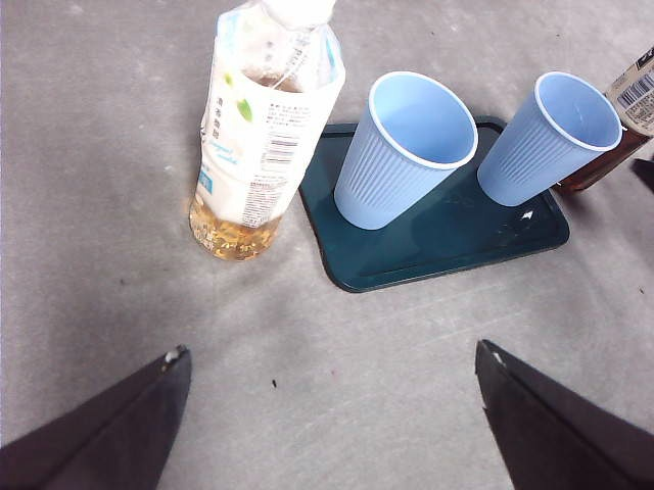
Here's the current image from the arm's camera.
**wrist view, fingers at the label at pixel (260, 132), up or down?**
Nudge it up.

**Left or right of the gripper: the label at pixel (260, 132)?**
Hmm, left.

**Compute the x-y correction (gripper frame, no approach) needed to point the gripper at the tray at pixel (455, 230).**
The gripper should go 4.2 inches to the right and 2.4 inches down.

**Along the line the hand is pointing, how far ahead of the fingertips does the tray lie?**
Around 11.3 inches forward.

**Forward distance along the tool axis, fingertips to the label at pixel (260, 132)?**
Approx. 4.7 inches.

